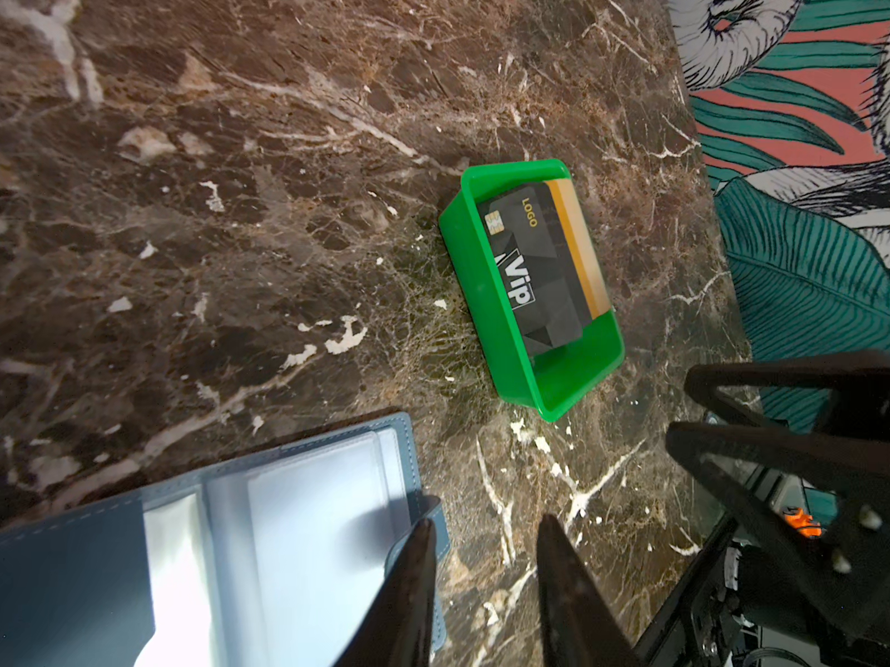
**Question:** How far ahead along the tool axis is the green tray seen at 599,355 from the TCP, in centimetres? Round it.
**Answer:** 15 centimeters

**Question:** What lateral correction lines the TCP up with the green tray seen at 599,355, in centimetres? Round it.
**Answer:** Right: 8 centimeters

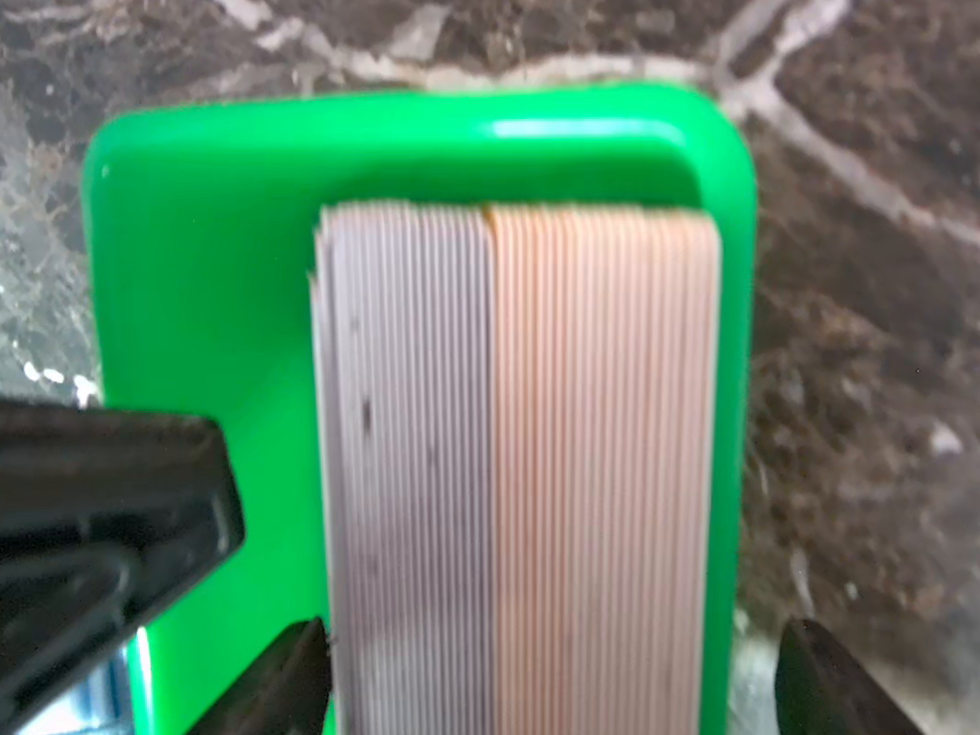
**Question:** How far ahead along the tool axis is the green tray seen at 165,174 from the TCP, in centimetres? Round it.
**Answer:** 3 centimeters

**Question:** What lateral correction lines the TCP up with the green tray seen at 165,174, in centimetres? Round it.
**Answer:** Left: 6 centimeters

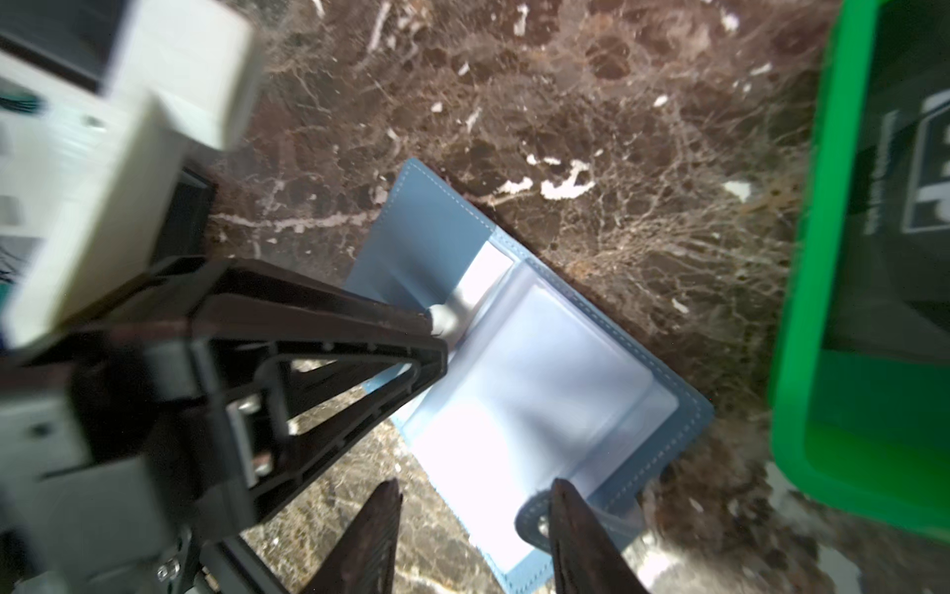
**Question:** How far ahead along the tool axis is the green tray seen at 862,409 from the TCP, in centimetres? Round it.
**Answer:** 1 centimeter

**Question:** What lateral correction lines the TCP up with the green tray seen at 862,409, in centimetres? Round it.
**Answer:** Right: 11 centimeters

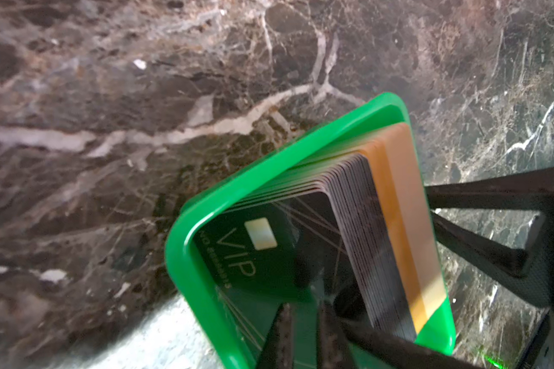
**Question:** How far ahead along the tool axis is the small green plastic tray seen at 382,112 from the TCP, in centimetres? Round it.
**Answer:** 4 centimeters

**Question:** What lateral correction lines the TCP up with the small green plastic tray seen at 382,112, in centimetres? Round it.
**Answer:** Right: 3 centimeters

